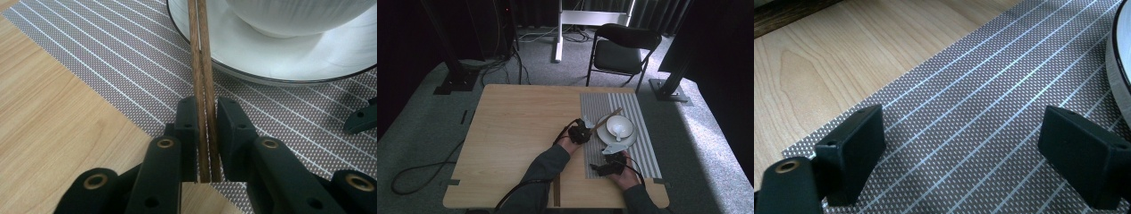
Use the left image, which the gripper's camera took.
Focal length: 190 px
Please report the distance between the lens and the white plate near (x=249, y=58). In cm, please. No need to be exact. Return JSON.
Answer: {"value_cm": 15}
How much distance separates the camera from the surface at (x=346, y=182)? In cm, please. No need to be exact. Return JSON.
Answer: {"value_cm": 6}
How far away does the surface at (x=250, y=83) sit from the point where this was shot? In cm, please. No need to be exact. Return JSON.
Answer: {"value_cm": 15}
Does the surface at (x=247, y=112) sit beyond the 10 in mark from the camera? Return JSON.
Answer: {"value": false}
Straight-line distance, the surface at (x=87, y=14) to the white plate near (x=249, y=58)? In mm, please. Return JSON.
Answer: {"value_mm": 175}
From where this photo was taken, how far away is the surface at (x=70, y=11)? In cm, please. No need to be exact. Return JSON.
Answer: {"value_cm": 21}
